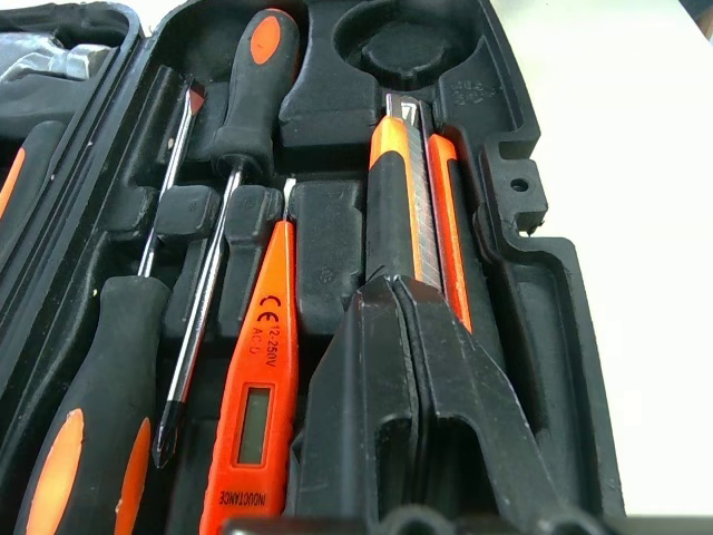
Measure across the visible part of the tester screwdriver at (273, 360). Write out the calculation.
Physical span ≈ 1.7 cm
Opposite edges: (233, 354), (298, 364)
Span in pixels = √((298 - 233)² + (364 - 354)²) = 66 px
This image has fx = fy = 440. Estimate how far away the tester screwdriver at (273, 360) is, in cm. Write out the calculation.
Distance from the camera = focal length × physical span / span in pixels = 440 × 1.7 / 66 = 11.3 cm
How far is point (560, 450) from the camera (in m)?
0.093
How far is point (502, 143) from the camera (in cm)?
13.3
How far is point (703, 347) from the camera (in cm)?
12.8
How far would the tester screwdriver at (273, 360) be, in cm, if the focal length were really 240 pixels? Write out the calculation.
Distance from the camera = focal length × physical span / span in pixels = 240 × 1.7 / 66 = 6.2 cm
